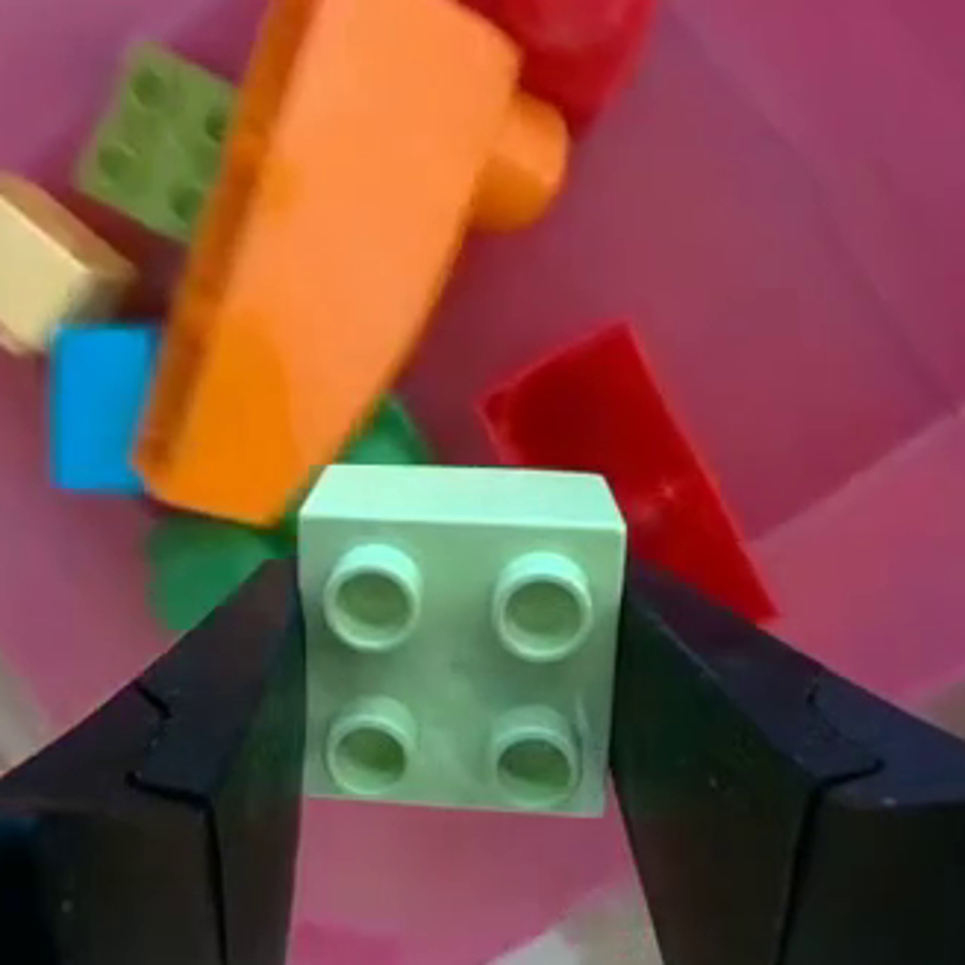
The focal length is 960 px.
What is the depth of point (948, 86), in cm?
19.6
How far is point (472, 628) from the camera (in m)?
0.095
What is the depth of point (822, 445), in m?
0.210
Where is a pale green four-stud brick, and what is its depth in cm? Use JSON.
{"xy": [466, 639], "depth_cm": 9.5}
